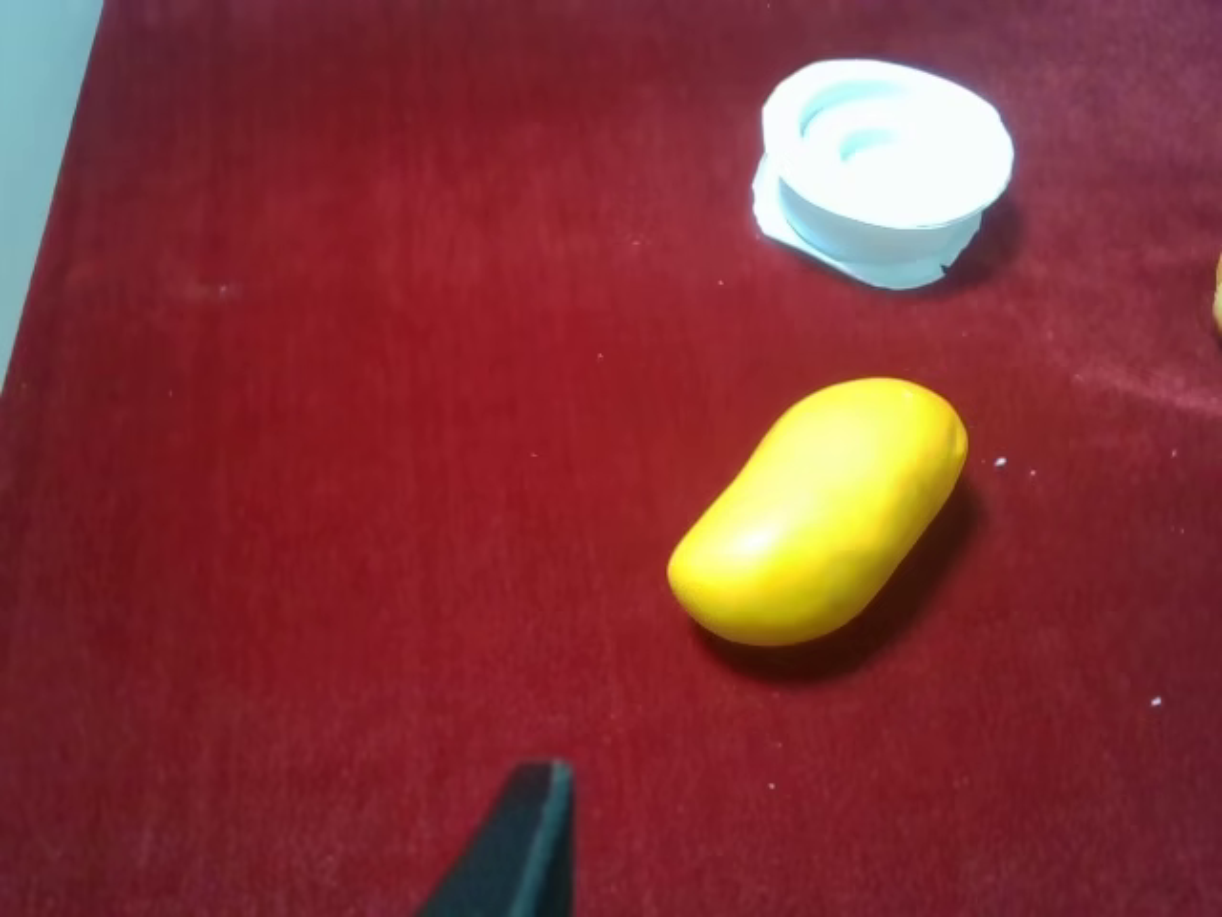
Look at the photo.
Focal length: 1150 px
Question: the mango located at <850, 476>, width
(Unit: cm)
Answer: 5.2 cm, roughly.

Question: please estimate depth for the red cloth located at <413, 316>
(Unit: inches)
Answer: Looks like 15.6 in.

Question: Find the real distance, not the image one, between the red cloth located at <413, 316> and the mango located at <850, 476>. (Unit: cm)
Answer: About 16.2 cm apart.

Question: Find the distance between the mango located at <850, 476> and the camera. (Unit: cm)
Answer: Around 32.3 cm.

